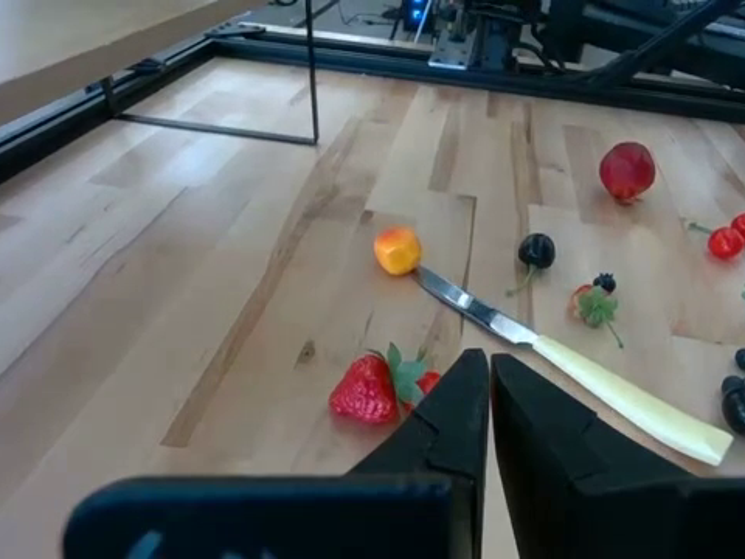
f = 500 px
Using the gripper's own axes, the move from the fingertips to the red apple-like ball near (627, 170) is 14.6 cm to the right, 0.1 cm up and 34.0 cm forward.
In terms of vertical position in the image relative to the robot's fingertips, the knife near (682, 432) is further down.
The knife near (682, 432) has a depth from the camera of 24.5 cm.
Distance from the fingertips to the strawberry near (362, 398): 13.9 cm.
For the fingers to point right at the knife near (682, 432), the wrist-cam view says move down.
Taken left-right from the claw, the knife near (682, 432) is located 10.7 cm to the right.
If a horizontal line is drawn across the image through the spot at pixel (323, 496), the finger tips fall above it.
